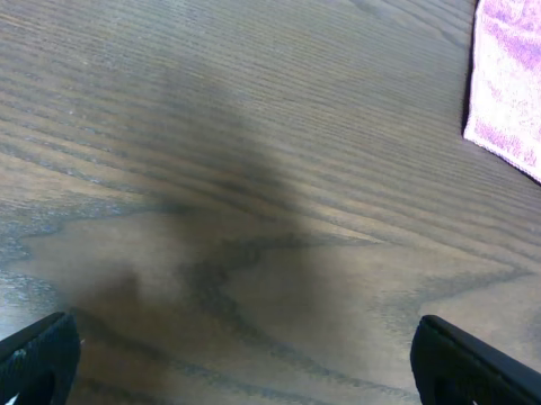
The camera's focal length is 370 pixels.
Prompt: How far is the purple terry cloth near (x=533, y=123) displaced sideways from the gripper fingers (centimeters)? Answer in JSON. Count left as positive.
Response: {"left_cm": -23.2}

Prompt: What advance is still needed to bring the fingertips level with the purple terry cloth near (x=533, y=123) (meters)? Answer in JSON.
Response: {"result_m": 0.216}

